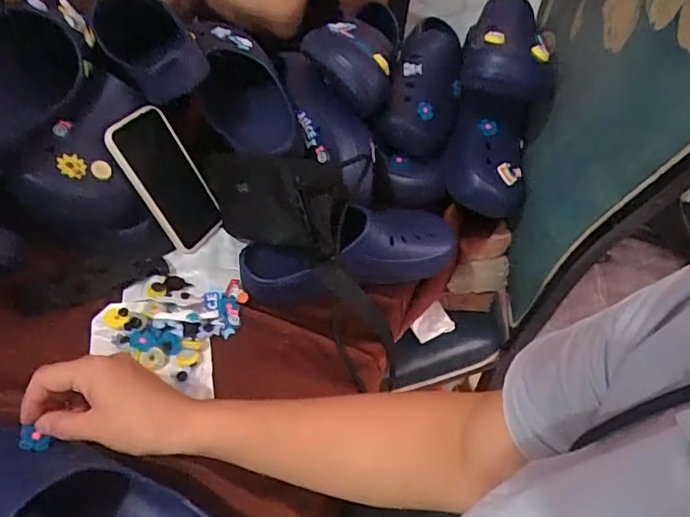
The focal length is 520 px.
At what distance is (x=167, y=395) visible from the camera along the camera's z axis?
0.40 m

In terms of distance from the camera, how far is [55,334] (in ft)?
1.75

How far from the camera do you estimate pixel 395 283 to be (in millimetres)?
626

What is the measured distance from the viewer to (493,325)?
828 millimetres

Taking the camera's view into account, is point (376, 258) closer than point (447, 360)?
Yes

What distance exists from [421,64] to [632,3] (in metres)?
0.25

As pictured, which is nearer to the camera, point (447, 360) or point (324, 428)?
point (324, 428)

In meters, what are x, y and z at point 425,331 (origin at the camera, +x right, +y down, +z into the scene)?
(0.122, 0.110, 0.786)

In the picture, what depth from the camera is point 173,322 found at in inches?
21.50

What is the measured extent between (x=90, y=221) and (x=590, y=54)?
1.976ft

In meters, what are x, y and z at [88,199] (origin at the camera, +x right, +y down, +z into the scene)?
(-0.276, -0.064, 0.558)

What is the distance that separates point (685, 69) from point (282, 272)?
43.9cm

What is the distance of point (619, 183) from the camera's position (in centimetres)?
56.5

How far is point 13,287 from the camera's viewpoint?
0.55m

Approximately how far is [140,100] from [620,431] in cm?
57.1

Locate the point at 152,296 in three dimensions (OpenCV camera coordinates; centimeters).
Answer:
(-21.4, 4.2, 57.5)

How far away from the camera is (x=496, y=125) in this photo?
68.9cm

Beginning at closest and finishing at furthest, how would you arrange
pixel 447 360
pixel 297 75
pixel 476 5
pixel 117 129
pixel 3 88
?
pixel 3 88 → pixel 117 129 → pixel 297 75 → pixel 447 360 → pixel 476 5

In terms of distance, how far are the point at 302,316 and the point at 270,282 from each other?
0.06 metres

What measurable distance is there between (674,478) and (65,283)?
1.880 ft

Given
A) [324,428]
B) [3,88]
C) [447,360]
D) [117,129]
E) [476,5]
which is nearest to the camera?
[324,428]

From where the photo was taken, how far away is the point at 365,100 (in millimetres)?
640

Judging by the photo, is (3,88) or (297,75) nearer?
(3,88)
